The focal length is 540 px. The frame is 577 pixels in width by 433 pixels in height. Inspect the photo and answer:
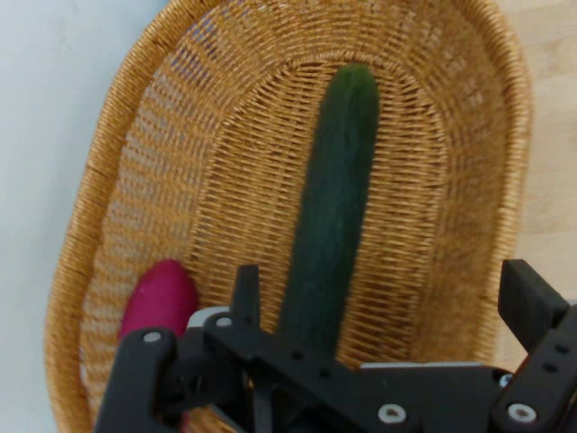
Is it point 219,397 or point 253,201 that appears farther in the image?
point 253,201

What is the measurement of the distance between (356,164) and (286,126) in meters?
0.093

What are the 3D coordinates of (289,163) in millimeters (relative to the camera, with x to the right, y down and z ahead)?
(0, -36, 380)

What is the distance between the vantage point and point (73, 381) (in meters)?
0.348

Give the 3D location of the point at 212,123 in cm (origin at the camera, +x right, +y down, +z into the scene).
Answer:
(-5.7, -6.8, 40.2)

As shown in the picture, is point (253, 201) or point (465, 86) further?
point (253, 201)

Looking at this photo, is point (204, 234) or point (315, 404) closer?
point (315, 404)

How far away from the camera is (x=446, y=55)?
0.337m

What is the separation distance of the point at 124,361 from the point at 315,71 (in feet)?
1.002

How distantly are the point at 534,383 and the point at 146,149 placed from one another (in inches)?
12.89

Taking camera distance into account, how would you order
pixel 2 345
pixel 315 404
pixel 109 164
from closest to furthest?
pixel 315 404 → pixel 109 164 → pixel 2 345

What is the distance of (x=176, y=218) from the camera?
0.394 metres

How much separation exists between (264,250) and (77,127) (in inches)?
8.25

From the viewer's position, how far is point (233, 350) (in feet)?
0.399

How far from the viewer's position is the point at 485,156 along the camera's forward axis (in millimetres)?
309

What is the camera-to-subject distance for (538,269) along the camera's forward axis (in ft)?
1.034

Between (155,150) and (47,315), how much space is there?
0.428 ft

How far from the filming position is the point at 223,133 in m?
0.401

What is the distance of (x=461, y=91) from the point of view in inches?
13.19

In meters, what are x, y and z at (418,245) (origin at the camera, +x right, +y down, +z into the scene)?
(0.079, 0.018, 0.334)

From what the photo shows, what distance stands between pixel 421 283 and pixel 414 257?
1.6 cm

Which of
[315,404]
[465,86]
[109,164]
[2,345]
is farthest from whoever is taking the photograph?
[2,345]

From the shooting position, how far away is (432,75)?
350 millimetres
